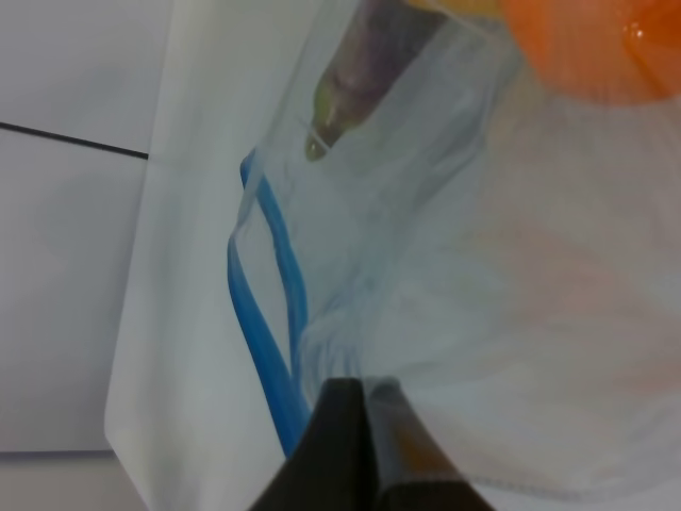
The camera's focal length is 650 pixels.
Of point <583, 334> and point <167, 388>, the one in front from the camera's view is point <583, 334>.
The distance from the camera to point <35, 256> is 73.6 cm.
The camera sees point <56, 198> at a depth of 73.9 cm.
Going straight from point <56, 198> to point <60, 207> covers 1.0 cm.
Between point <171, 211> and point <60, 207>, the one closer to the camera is point <171, 211>.
